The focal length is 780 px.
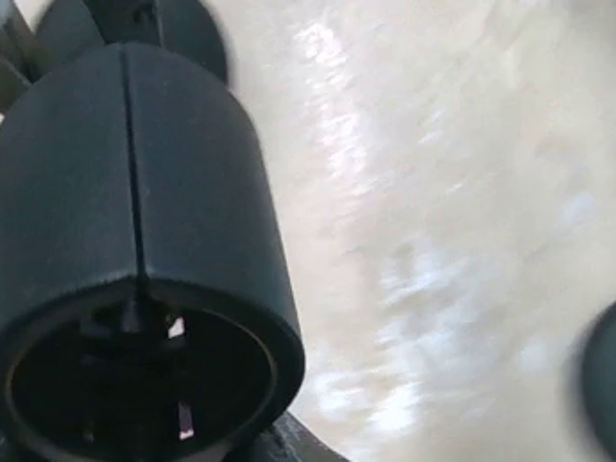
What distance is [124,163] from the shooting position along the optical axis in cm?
10.2

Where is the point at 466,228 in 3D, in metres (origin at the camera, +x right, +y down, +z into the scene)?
(0.079, 0.000, 0.426)

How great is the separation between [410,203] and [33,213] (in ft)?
1.119

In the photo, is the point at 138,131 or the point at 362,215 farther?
the point at 362,215

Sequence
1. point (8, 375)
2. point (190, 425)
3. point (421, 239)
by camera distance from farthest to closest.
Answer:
1. point (421, 239)
2. point (190, 425)
3. point (8, 375)

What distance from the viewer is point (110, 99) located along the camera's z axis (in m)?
0.112

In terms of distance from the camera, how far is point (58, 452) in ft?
0.341

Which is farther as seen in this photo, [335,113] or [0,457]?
[335,113]

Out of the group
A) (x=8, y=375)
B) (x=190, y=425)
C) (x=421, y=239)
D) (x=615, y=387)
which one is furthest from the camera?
(x=421, y=239)

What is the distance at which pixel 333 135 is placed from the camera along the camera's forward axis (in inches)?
17.36

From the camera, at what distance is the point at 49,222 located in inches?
3.87

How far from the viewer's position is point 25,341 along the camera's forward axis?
0.091 meters

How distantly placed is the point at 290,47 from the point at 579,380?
230mm

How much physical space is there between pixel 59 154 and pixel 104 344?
2.9 centimetres

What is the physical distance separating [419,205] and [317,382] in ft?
0.351

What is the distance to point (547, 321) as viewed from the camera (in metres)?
0.414

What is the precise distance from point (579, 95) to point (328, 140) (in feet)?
0.412

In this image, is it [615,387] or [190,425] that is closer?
[190,425]

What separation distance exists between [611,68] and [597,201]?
69 millimetres

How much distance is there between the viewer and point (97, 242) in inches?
3.64

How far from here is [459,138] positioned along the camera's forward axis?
436mm

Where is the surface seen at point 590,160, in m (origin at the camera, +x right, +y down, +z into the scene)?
(0.137, -0.034, 0.429)

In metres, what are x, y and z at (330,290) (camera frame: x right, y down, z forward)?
(0.010, 0.032, 0.423)
